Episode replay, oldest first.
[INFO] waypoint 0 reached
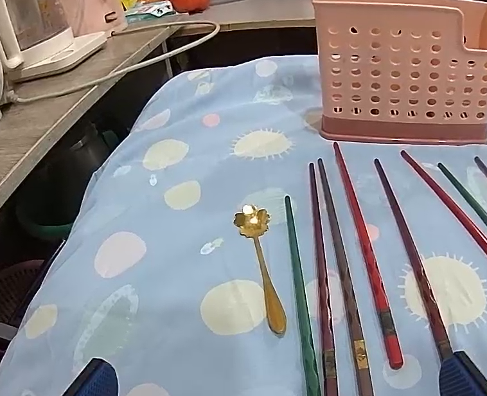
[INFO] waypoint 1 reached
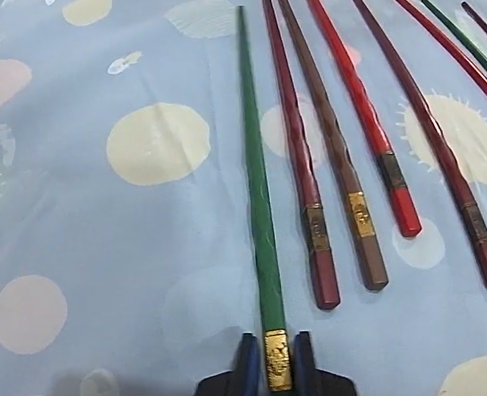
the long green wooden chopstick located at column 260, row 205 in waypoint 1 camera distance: 154 millimetres
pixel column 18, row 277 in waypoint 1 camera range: 131 millimetres
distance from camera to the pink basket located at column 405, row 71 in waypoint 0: 339 millimetres
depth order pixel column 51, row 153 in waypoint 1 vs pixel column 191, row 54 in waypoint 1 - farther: pixel column 191, row 54 in waypoint 1
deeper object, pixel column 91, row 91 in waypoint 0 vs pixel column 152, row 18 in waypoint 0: pixel column 152, row 18 in waypoint 0
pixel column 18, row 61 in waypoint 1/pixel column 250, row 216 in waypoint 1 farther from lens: pixel column 18, row 61 in waypoint 1
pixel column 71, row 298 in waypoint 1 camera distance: 128 millimetres
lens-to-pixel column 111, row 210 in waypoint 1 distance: 149 millimetres
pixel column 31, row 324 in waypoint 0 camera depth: 267 millimetres
